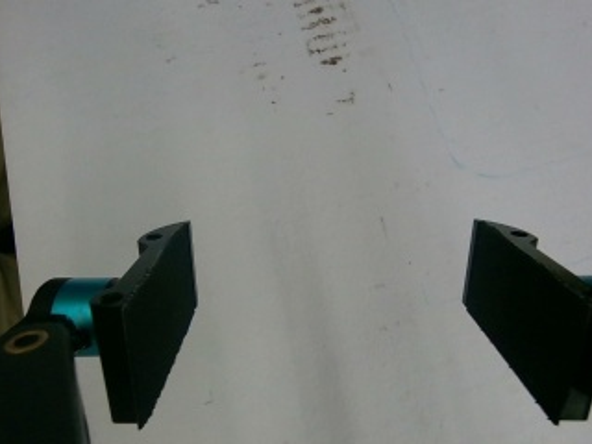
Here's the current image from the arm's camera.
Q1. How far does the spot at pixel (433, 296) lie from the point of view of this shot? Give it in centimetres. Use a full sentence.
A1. From the viewpoint of this photo, the spot at pixel (433, 296) is 26.6 cm away.

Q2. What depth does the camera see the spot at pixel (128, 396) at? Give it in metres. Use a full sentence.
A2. In this image, the depth of the spot at pixel (128, 396) is roughly 0.069 m.

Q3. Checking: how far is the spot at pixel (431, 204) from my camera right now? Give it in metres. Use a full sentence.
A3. The z-distance from the camera to the spot at pixel (431, 204) is 0.281 m.

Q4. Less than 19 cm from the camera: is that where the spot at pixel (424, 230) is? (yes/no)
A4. no

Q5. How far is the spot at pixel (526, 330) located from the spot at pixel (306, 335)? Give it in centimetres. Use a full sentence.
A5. The spot at pixel (526, 330) and the spot at pixel (306, 335) are 18.3 cm apart.

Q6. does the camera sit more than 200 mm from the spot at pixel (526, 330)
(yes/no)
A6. no

